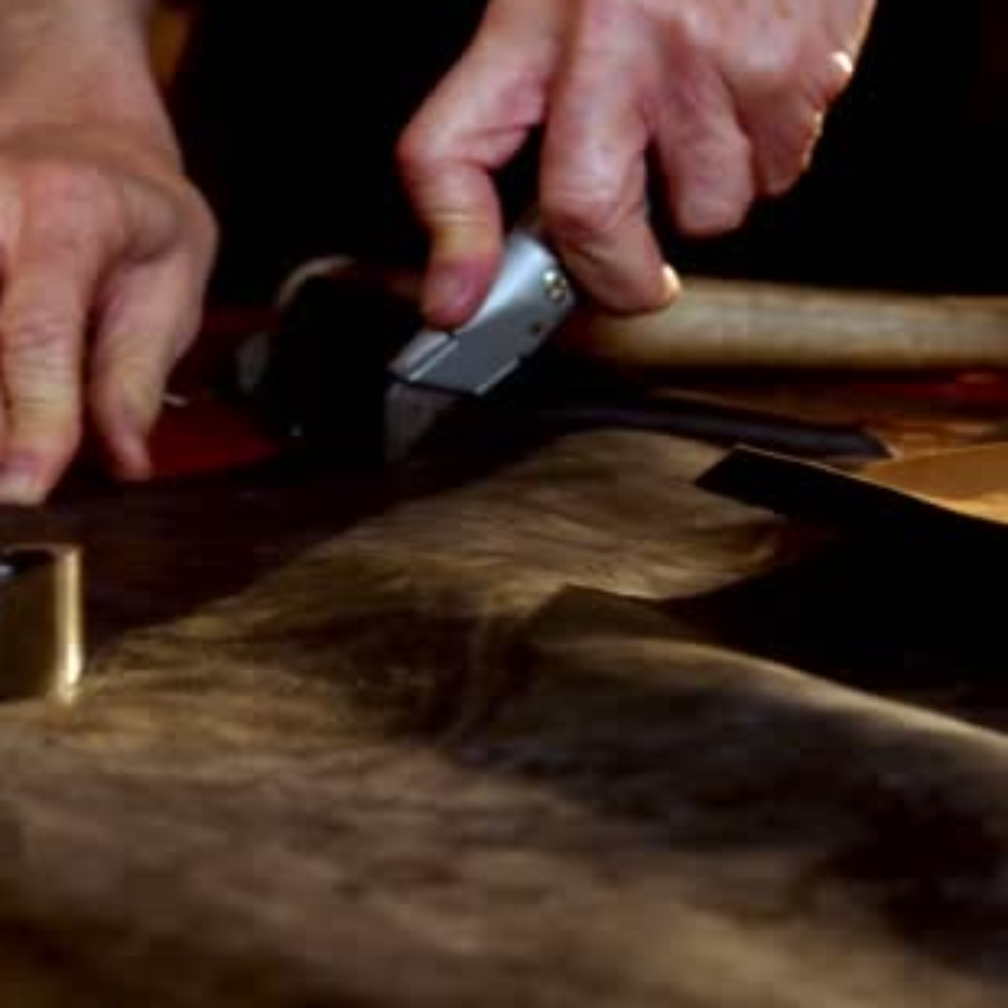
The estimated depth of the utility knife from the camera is 1.24 m.
